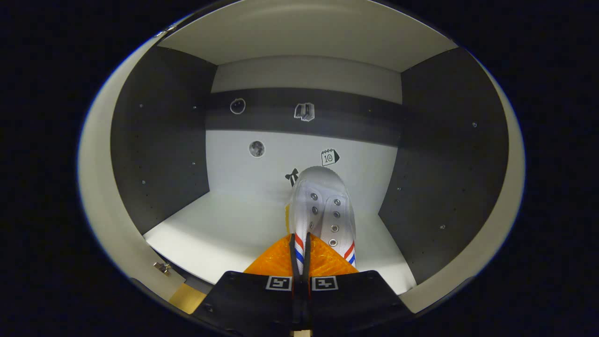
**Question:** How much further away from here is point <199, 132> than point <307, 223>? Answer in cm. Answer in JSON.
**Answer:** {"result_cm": 16.5}

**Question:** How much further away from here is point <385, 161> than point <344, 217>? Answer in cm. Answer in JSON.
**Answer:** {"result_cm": 15.8}

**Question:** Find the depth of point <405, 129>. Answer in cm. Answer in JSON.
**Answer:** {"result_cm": 26.1}

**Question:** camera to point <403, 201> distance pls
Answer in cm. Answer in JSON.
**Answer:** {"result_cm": 24.8}

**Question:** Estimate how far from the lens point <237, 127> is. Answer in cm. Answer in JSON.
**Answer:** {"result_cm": 31.3}

